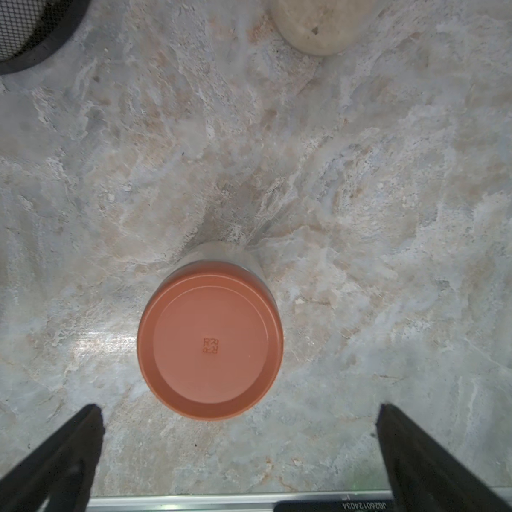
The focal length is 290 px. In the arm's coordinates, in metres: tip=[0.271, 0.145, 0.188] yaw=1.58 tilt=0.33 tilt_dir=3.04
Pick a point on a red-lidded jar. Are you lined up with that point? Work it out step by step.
Red-lidded jar: at (209, 339)
Spot straight below the gripper: (242, 344)
Offset right in the picture ≈ -0.017 m
Offset up in the picture ≈ 0.003 m
Picture right, in the arm's axes = (cos(yaw), sin(yaw)) = (cos(1.58), sin(1.58)) = (-0.009, 1.000)
Picture up, in the arm's axes = (-sin(yaw), cos(yaw)) = (-1.000, -0.009)
Move = offset right × picture right + offset up × picture up = -0.017 × (-0.009, 1.000) + 0.003 × (-1.000, -0.009) = (-0.003, -0.017) m
Goal = tip + move = (0.271, 0.145) + (-0.003, -0.017) = (0.268, 0.128) m
Length of the move = √((-0.003)² + (-0.017)²) = 0.017 m
Lined up (within 0.02 m)? 0.017 < 0.02, so yes
